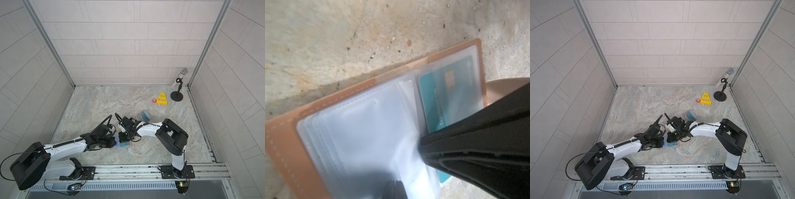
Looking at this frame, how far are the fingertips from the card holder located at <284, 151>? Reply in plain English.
roughly 6.5 cm
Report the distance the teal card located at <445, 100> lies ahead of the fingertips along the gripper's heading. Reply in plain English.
4.6 cm.
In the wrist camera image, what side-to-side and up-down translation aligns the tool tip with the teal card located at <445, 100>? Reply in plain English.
Needs 4.5 cm to the right and 3.8 cm up to point at the teal card located at <445, 100>.
